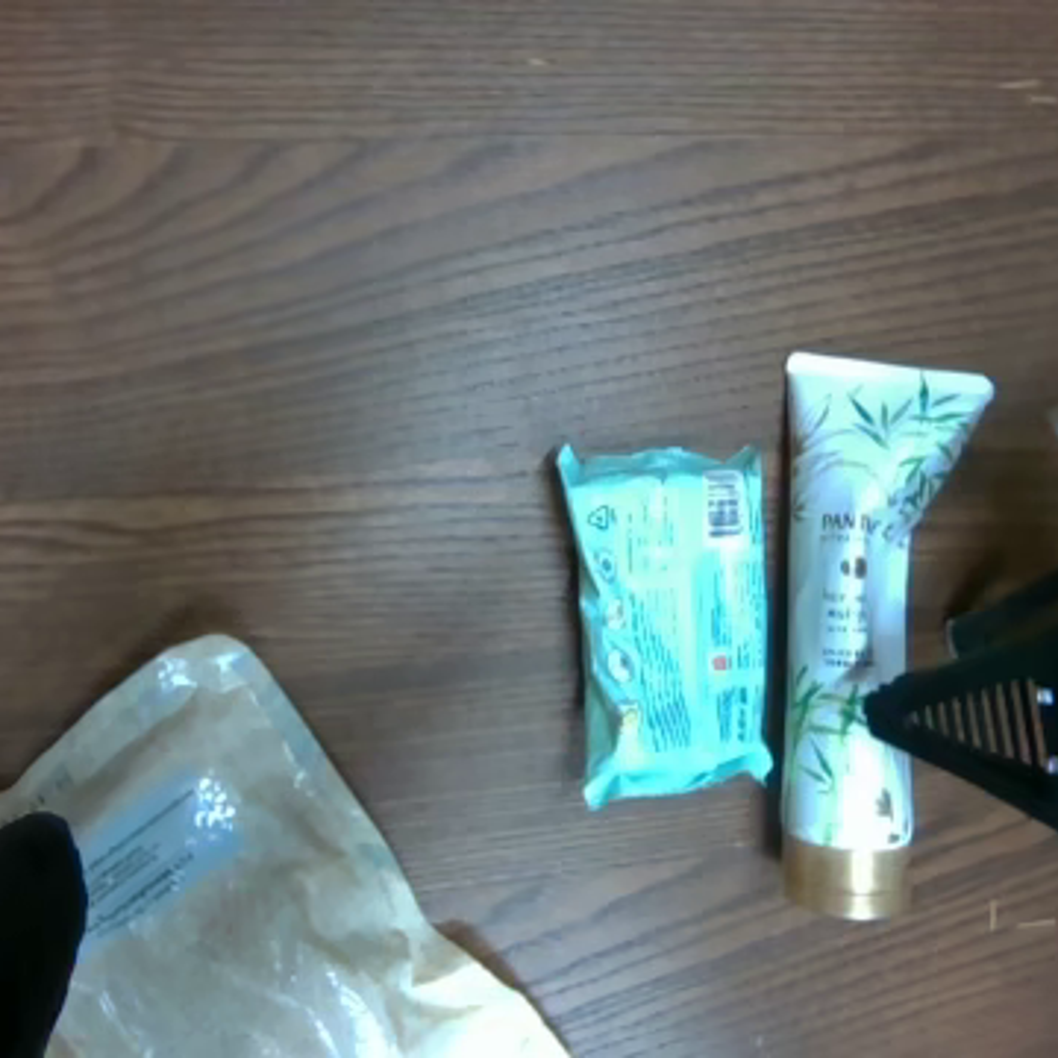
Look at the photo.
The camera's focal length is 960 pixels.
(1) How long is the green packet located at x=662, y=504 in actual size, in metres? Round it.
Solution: 0.13 m
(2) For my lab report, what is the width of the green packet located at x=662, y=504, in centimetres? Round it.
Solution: 7 cm
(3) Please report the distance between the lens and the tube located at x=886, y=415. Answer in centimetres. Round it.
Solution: 36 cm
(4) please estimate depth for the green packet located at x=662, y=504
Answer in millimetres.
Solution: 347 mm
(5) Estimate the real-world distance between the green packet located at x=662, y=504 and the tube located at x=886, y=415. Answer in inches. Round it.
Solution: 4 in
